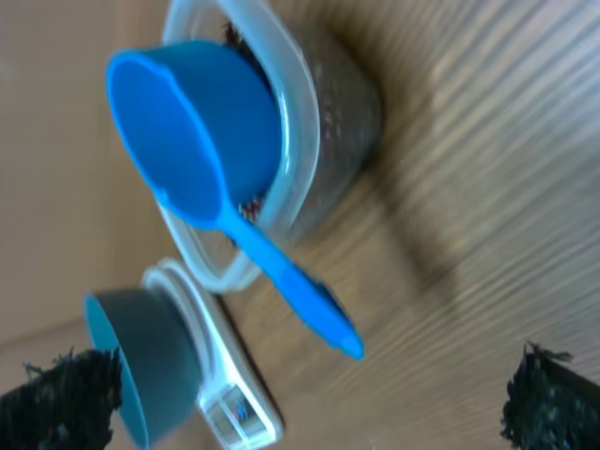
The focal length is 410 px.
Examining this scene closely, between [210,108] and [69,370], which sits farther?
[210,108]

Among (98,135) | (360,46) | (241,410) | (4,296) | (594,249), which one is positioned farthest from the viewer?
(4,296)

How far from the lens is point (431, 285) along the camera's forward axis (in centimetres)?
20.4

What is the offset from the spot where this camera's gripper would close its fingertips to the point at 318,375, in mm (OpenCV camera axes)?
(10, 80, 212)

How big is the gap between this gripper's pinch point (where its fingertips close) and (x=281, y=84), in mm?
98

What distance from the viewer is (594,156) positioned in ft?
0.446

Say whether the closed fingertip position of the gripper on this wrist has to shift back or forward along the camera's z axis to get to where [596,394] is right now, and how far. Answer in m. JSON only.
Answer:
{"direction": "back", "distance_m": 0.026}

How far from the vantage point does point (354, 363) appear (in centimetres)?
26.9

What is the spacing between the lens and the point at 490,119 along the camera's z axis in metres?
0.161

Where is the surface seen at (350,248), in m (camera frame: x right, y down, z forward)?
(0.031, 0.014, 0.245)

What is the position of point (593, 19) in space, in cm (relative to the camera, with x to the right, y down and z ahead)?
(9.7, -6.8, 12.7)

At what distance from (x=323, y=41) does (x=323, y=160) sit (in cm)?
5.5

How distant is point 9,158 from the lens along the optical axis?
0.603 m

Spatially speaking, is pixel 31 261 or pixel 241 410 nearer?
pixel 241 410

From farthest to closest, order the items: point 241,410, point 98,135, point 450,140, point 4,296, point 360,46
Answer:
point 4,296, point 98,135, point 241,410, point 360,46, point 450,140

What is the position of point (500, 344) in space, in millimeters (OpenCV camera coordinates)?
(93, 55, 182)

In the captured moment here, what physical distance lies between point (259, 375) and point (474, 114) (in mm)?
312

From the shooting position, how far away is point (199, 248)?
257 millimetres

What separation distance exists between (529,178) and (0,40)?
0.547m

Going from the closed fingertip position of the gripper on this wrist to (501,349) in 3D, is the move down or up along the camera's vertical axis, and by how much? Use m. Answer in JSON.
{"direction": "down", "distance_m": 0.023}

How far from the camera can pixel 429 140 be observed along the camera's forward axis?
18.5cm

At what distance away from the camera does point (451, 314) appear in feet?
0.652

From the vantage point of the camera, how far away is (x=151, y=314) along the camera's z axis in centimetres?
38.7

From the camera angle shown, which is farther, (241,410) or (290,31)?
(241,410)

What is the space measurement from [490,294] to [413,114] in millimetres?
90

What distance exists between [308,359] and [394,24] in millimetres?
237

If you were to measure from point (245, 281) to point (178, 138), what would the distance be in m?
0.086
